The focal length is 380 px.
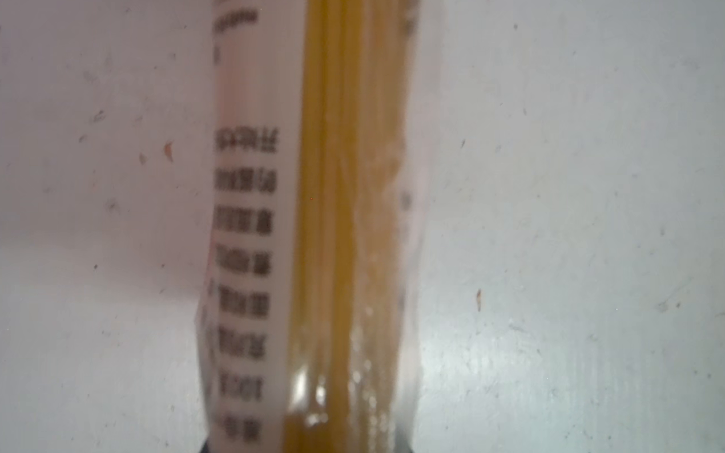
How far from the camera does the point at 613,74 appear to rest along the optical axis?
0.673 ft

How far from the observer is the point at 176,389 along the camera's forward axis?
0.584 ft

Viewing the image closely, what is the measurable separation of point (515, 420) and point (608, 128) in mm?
143

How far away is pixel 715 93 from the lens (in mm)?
218

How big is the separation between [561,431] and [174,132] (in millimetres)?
235

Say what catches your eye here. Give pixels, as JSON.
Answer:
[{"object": "red-ended spaghetti bag", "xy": [315, 201]}]

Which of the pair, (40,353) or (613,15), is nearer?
(40,353)

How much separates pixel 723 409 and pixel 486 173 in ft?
0.558

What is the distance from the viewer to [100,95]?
15.3 cm

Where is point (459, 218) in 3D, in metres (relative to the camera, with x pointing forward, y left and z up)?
(0.197, -0.045, 0.005)

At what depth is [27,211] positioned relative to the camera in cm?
15.2

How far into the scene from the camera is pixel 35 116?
14.8cm

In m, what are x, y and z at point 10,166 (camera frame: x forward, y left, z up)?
(0.148, 0.160, 0.025)

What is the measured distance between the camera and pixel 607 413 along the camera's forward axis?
0.748 ft

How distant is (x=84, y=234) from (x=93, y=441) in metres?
0.092

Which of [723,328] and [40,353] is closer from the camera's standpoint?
[40,353]

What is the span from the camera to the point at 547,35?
0.641ft

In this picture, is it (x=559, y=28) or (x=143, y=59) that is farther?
(x=559, y=28)
